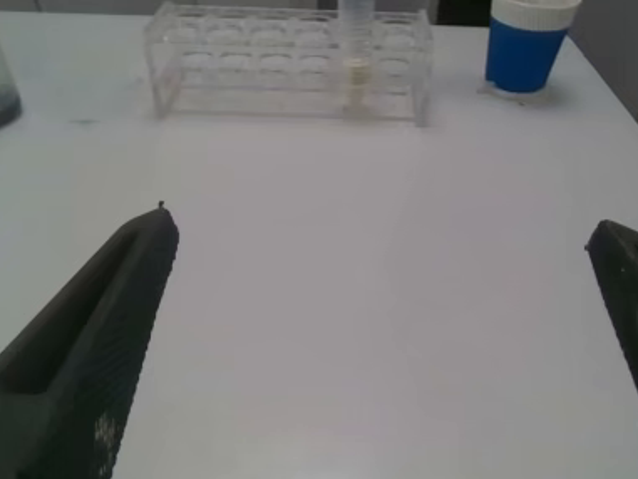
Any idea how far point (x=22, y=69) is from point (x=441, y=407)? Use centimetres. 52.9cm
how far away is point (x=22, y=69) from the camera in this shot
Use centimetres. 56.0cm
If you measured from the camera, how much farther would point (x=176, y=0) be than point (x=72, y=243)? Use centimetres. 100.0cm
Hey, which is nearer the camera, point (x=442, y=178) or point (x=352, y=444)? point (x=352, y=444)
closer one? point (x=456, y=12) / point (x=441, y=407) point (x=441, y=407)
